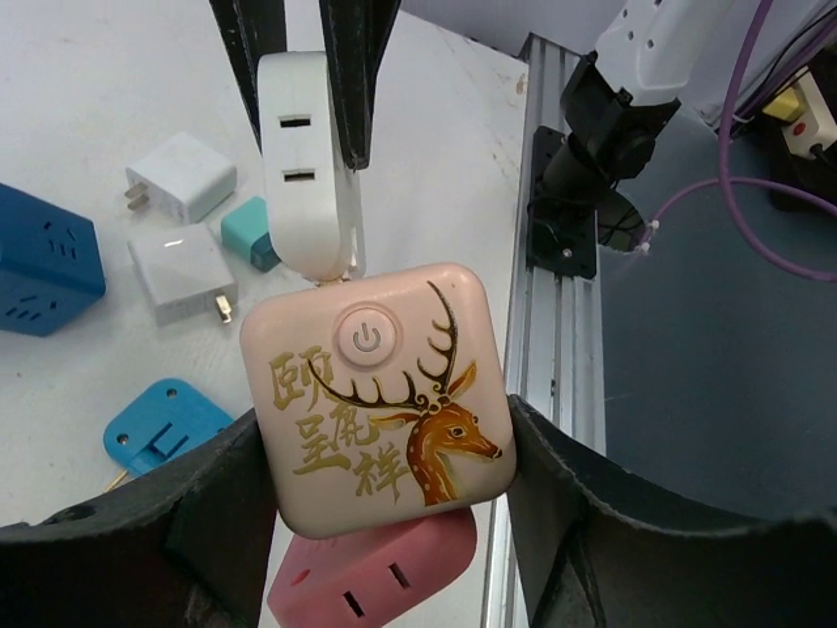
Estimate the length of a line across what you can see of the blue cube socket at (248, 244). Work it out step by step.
Actual size ≈ 4.6 cm
Opposite edges: (239, 207), (255, 268)
Apparent size = √((255 - 239)² + (268 - 207)²) = 63 px
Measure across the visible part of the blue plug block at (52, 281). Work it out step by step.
Actual size ≈ 7.5 cm
Opposite edges: (52, 206), (52, 331)
Apparent size = 331 - 206 = 125 px
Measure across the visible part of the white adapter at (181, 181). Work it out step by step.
Actual size ≈ 7.1 cm
Opposite edges: (143, 207), (221, 155)
Apparent size = √((221 - 143)² + (207 - 155)²) = 94 px
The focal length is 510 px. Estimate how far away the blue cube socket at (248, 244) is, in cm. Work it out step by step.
Depth = focal length × actual size / apparent size = 510 × 4.6 / 63 = 37.2 cm
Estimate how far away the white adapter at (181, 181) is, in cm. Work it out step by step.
Depth = focal length × actual size / apparent size = 510 × 7.1 / 94 = 38.5 cm
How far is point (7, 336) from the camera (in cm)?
30.8
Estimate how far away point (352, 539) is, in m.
0.126
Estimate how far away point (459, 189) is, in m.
0.501
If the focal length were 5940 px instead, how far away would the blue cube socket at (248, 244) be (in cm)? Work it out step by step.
Depth = focal length × actual size / apparent size = 5940 × 4.6 / 63 = 433.7 cm
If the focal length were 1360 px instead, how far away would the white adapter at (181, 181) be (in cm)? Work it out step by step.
Depth = focal length × actual size / apparent size = 1360 × 7.1 / 94 = 102.7 cm
